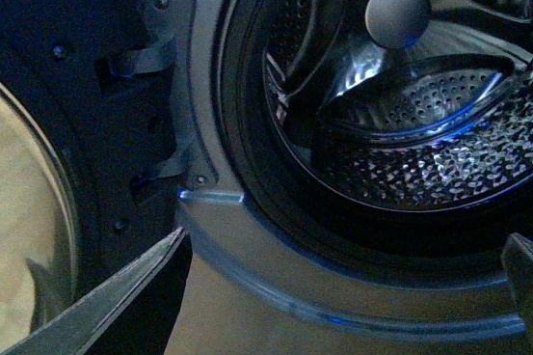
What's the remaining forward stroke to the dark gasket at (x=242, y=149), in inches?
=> 8.3 inches forward.
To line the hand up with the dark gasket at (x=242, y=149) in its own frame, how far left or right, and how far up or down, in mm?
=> You'd move 65 millimeters left and 78 millimeters down.
